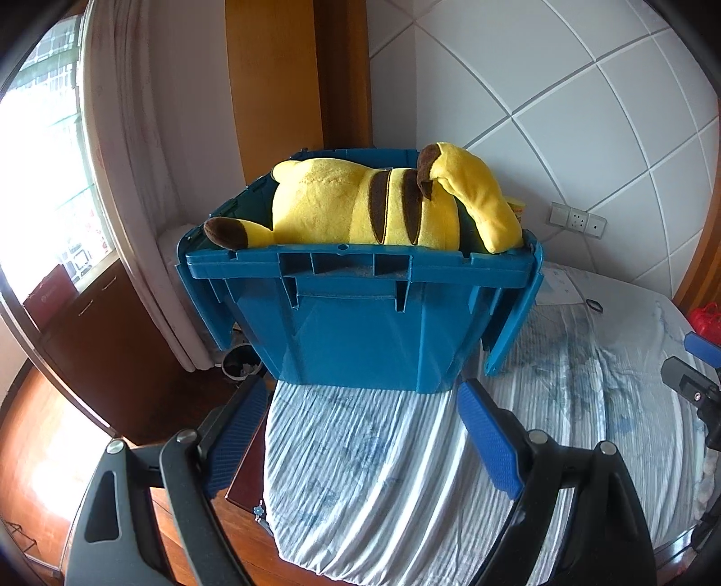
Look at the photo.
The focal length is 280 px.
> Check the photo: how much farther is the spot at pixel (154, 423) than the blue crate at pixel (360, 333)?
779 millimeters
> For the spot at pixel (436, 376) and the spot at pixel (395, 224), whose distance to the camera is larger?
The spot at pixel (436, 376)
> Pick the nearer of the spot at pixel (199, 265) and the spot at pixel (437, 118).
The spot at pixel (199, 265)
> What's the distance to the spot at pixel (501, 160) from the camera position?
701 millimeters
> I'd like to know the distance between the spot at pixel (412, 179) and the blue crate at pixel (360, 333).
193 millimeters
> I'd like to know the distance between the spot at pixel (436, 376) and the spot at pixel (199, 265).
362 millimeters
